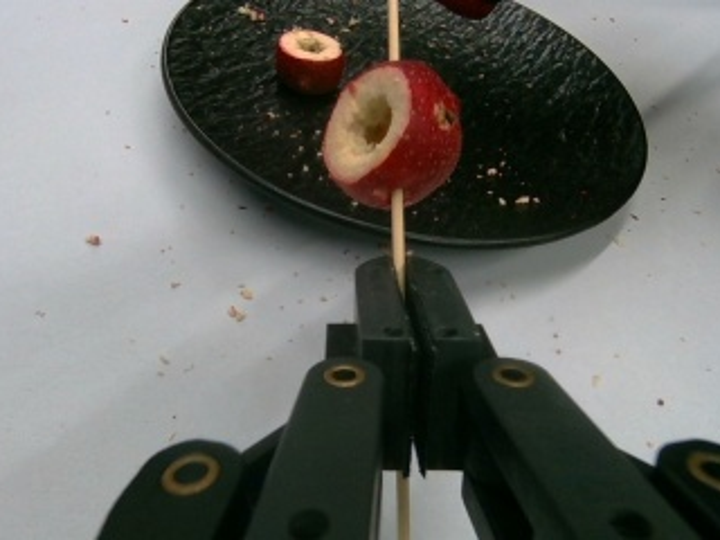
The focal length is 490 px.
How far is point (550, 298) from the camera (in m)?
0.17
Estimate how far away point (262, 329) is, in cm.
14.9
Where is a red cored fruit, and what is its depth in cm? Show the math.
Location: (394, 129)
Endpoints: (391, 61), (391, 190)
Apparent span = 190 - 61 = 129 px
True span ≈ 2.3 cm
Depth = focal length · true span / apparent span = 490 · 2.3 / 129 = 8.7 cm
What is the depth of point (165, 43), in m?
0.19
